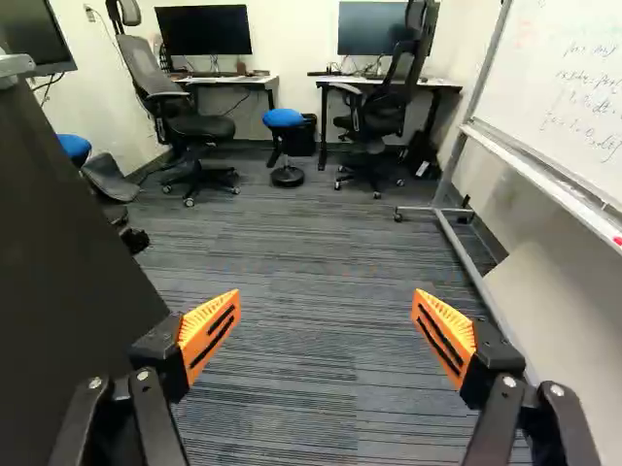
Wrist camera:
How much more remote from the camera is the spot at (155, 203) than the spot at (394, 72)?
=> around 39 centimeters
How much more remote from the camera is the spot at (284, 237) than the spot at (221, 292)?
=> around 35 centimeters
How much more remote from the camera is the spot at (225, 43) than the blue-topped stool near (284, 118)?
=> around 29 centimeters
